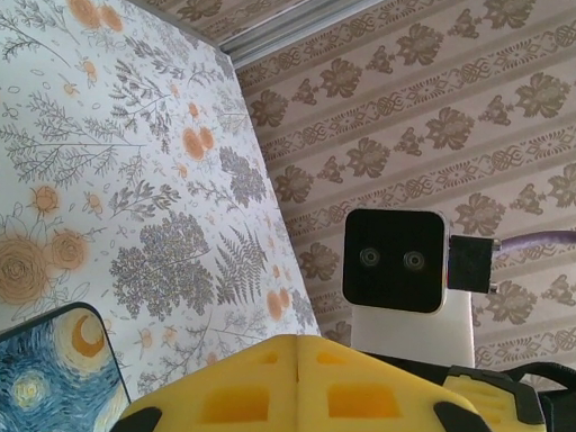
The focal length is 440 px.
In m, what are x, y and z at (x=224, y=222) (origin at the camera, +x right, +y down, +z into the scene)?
(-0.078, 0.007, 0.539)

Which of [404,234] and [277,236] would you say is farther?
[277,236]

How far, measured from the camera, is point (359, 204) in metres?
0.732

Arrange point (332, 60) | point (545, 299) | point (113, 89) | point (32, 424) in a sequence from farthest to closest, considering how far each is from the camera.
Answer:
point (332, 60)
point (545, 299)
point (113, 89)
point (32, 424)

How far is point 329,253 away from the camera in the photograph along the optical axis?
75.5 centimetres

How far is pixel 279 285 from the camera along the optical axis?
0.632 metres

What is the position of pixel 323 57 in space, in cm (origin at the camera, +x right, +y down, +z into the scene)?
(6.0, -26.8, 73.0)

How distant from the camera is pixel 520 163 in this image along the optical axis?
25.46 inches

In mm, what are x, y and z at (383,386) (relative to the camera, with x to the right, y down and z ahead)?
(15, 27, 71)

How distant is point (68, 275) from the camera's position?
30.7 cm

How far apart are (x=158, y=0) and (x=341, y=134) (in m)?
0.344

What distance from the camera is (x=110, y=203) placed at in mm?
368

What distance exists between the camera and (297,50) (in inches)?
29.30

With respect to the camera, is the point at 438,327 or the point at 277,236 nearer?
the point at 438,327

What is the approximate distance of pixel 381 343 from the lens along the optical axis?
0.628 feet

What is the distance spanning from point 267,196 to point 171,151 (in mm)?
236

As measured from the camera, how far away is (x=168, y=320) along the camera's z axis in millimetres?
392

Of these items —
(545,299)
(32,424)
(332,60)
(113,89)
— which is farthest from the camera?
(332,60)

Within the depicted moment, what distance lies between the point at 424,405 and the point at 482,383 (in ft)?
0.320

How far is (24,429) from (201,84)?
495mm

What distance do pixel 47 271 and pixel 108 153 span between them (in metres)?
0.128

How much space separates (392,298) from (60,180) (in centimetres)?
26.3

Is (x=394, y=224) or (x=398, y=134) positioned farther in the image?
(x=398, y=134)
